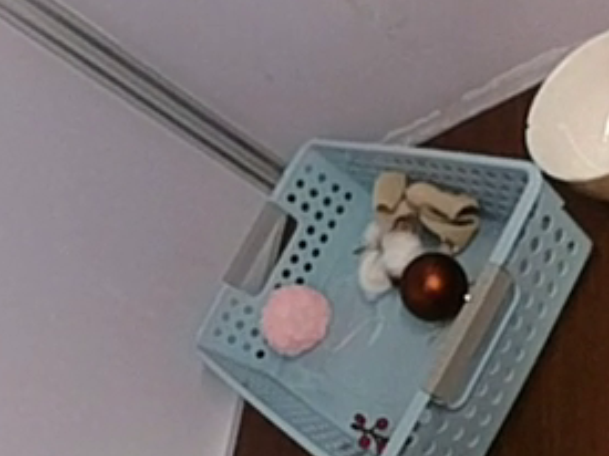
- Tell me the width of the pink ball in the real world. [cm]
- about 5.6 centimeters
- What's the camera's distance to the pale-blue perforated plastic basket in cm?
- about 39.5 centimeters
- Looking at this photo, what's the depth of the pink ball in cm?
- about 61.4 centimeters
